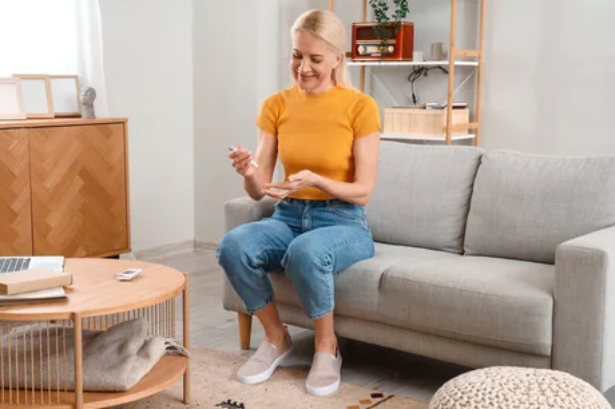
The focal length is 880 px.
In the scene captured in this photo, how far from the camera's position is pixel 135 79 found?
4.73 meters

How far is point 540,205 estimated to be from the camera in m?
2.95

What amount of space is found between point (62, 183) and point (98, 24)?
35.8 inches

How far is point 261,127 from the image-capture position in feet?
10.1

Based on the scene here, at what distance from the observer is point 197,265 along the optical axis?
188 inches

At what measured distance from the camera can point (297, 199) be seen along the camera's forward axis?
9.71 ft

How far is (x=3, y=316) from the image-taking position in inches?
84.1

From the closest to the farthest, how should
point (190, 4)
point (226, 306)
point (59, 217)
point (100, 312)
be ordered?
point (100, 312), point (226, 306), point (59, 217), point (190, 4)

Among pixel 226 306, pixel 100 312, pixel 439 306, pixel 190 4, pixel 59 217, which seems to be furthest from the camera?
pixel 190 4

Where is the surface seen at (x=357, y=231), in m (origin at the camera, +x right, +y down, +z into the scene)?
(0.17, 0.09, 2.92)

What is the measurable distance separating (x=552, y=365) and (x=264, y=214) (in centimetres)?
120

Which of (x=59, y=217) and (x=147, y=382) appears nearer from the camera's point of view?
(x=147, y=382)

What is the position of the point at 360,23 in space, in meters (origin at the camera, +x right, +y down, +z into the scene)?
(0.29, -1.00, 4.83)

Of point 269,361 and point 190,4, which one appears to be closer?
point 269,361

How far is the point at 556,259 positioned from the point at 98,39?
2.72 m

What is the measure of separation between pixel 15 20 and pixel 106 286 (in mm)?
2246

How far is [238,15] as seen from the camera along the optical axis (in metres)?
4.90

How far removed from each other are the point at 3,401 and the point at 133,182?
260 cm

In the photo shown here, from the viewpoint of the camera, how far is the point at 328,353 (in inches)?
111

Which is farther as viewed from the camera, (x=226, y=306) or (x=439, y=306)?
(x=226, y=306)

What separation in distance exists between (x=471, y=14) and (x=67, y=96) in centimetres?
217

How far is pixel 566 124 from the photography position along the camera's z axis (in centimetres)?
448

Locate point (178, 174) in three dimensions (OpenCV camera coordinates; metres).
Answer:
(-0.75, -0.17, 5.07)
